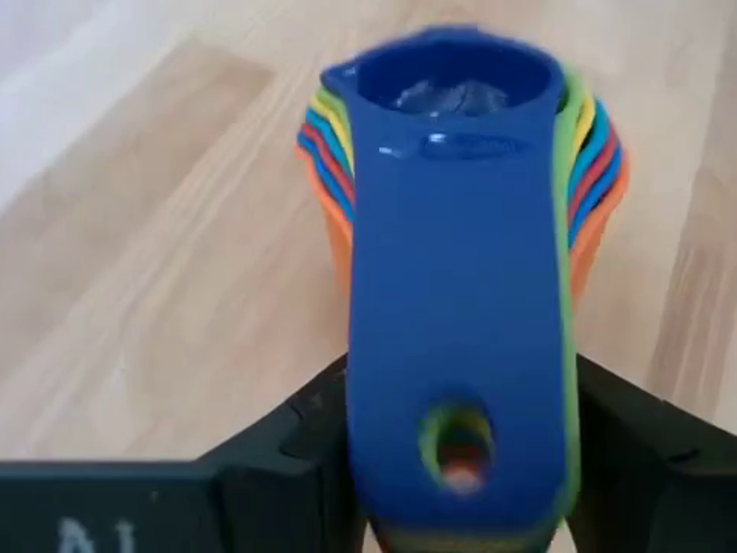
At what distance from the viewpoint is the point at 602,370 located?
0.085m

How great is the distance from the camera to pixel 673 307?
17.6 centimetres

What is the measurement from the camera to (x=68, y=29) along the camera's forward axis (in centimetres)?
23.5

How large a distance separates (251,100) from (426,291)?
0.565ft

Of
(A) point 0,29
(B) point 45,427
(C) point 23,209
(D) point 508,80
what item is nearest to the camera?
(D) point 508,80

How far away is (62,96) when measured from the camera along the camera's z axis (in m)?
0.216

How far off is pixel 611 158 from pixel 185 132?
16.7cm

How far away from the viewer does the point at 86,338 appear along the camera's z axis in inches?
6.58

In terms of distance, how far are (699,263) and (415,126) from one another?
0.511ft

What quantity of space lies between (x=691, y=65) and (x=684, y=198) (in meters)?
0.090

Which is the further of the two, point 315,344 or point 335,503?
point 315,344

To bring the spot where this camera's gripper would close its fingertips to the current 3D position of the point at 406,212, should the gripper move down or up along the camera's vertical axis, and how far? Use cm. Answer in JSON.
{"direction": "up", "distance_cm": 3.1}

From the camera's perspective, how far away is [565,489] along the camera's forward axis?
65 millimetres

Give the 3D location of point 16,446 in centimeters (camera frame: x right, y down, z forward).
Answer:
(-10.2, 5.0, 15.2)

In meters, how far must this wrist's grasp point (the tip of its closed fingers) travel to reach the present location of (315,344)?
0.069

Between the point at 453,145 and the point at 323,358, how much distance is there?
98 mm

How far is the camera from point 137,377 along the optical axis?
161 millimetres

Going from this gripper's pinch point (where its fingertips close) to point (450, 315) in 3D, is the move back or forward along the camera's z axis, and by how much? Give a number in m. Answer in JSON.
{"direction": "back", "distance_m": 0.034}

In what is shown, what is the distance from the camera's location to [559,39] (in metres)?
0.244

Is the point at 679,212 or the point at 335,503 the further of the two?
the point at 679,212

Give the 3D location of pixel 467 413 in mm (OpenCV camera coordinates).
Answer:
(14, 20, 70)

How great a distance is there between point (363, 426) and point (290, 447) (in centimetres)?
1.2

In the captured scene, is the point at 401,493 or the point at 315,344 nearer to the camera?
the point at 401,493

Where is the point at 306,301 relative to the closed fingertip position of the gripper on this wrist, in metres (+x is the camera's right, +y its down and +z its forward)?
(-0.040, -0.011, 0.066)

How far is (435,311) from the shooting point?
75 millimetres

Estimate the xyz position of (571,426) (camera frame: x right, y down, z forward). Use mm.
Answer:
(28, 21, 67)

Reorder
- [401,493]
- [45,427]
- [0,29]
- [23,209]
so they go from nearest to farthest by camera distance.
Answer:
[401,493]
[45,427]
[23,209]
[0,29]
